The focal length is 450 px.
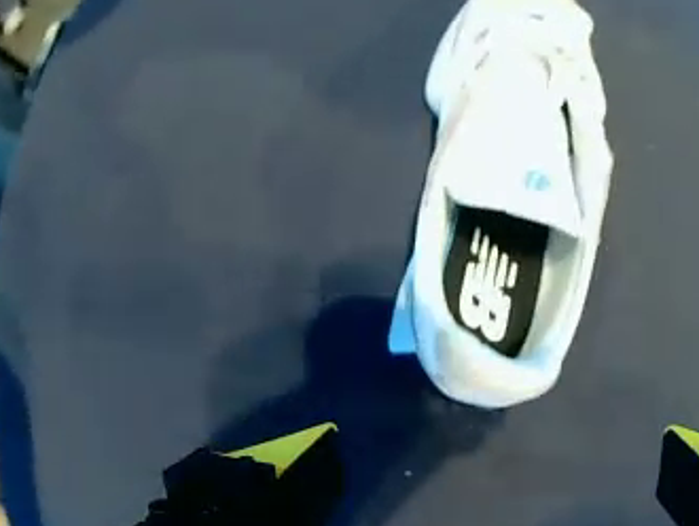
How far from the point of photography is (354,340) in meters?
0.283

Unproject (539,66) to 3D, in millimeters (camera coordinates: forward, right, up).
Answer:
(199, 91, 103)

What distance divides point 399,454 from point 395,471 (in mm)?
13

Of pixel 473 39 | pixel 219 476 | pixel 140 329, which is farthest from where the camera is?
pixel 140 329

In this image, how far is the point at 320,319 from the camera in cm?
28.6

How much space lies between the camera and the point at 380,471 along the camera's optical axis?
0.275 m

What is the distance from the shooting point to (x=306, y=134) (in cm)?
29.7

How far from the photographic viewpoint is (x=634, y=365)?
0.864 ft

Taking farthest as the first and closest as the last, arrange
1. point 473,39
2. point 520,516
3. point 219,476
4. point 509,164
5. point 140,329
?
point 140,329 → point 520,516 → point 473,39 → point 509,164 → point 219,476

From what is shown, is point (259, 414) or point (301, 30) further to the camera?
point (301, 30)

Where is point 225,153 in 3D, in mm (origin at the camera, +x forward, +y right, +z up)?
(301, -91, 74)

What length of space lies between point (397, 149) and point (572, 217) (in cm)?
14.1

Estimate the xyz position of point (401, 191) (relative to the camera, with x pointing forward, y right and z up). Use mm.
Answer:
(288, 33, 46)

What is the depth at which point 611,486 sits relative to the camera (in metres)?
0.257

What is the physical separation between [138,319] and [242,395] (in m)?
0.095

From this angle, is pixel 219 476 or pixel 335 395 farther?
pixel 335 395

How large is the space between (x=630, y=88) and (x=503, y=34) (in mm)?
156

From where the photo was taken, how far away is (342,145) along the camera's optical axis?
294mm

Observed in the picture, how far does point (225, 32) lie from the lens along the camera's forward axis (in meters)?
0.311

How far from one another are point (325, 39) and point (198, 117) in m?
0.108

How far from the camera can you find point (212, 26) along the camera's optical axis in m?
0.313

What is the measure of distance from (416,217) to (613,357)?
0.169m

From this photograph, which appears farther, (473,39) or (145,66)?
(145,66)
